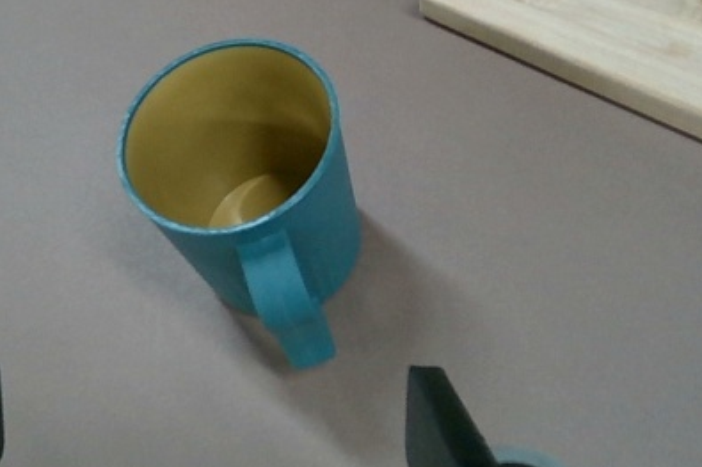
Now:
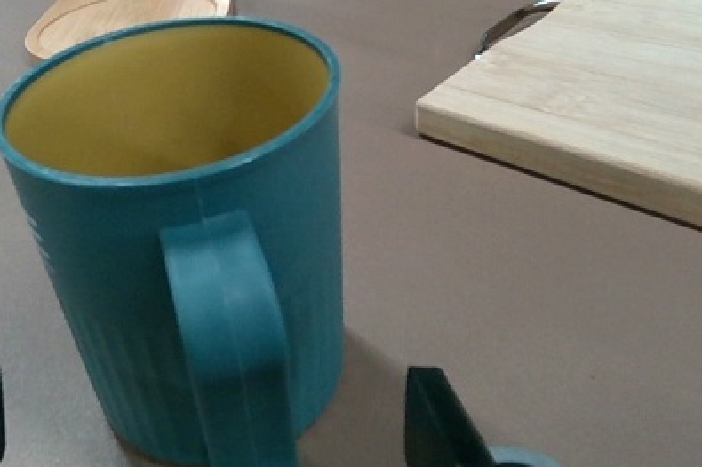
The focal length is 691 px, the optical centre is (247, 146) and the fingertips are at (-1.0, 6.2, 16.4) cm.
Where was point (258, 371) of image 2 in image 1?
[300, 322]
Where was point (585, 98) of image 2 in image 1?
out of view
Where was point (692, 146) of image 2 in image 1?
[637, 40]
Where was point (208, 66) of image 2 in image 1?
[245, 85]
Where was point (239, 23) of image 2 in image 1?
[260, 47]
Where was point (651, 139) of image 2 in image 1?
[606, 33]
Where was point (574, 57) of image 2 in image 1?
out of view
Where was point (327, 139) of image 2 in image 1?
[333, 171]
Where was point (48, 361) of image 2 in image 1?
[159, 247]
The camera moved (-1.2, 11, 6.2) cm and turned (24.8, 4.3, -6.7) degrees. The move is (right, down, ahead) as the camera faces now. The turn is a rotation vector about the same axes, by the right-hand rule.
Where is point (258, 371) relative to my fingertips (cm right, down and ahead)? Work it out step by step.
Same point in image 1: (300, 322)
Lens distortion: small
Corrected for the turn = (300, 322) rotated by (-24.8, -4.3, 6.7) degrees = (207, 709)
Disparity in y = 709 - 371 = 338 px
Pixels from centre = 709 - 146 = 563 px
Depth = (focal length × move down - pixels from centre × move ahead) / disparity = (691 × 11 - 563 × 6.2) / 338 = (7601 - 3490.6) / 338 = 4110.4 / 338 = 12.2 cm
Right of the camera = (x - centre x) × depth / focal length = (258 - 247) × 12.2 / 691 = 0.2 cm
Down from the camera = (y - centre y) × depth / focal length = (371 - 146) × 12.2 / 691 = 4.0 cm
From the fingertips = (right, down, depth) - fingertips = (0.2, 4.0, 12.2) - (-1.0, 6.2, 16.4) = (1.2, -2.2, -4.2) cm
Between the fingers? no
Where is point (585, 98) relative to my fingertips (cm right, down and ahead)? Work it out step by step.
Same point in image 1: out of view, so can't triangulate
Depth ≈ 29.1 cm
Right of the camera ≈ 14.4 cm
Down from the camera ≈ -2.0 cm
From the fingertips = (right, down, depth) - fingertips = (14.4, -2.0, 29.1) - (-1.0, 6.2, 16.4) = (15.4, -8.2, 12.7) cm
Between the fingers? no
